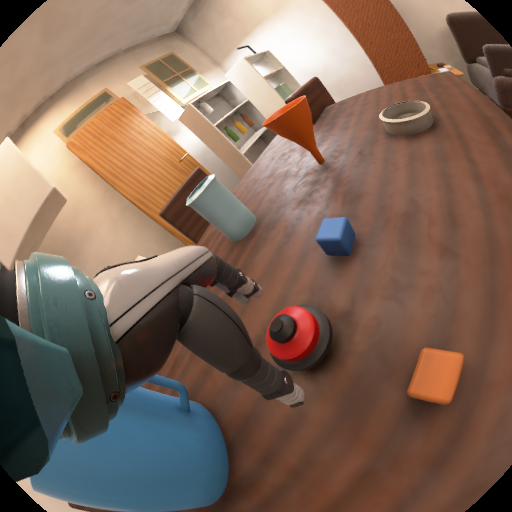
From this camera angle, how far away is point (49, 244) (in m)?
1.132

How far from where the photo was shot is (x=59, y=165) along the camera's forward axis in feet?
3.635

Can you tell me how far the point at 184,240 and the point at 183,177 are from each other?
0.637 metres

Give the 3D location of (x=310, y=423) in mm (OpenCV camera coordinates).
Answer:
(48, 149, 128)

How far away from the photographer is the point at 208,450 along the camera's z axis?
0.133m

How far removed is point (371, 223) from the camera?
211 mm

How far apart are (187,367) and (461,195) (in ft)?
1.503

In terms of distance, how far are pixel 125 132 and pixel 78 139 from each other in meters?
0.485

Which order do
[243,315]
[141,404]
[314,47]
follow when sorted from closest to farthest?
[141,404], [243,315], [314,47]

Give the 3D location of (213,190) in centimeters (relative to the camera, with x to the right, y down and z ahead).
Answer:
(-7.8, -12.1, 34.9)

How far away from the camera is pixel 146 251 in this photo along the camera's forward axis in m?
1.789

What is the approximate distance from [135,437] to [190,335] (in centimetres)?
14.4

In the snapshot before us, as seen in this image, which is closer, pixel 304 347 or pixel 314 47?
pixel 304 347

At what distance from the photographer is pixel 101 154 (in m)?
1.253

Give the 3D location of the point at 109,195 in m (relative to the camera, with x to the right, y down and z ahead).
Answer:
(-1.424, -0.588, 1.508)

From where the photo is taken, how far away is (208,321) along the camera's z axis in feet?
0.261

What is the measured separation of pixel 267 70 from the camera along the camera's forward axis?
152.8cm

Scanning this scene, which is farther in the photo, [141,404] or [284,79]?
[284,79]

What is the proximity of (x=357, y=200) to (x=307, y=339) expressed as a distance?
203 millimetres

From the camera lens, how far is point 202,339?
78 millimetres

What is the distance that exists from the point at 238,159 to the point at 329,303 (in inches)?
76.44

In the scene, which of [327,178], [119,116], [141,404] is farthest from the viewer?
[119,116]

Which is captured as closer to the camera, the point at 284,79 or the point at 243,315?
the point at 243,315
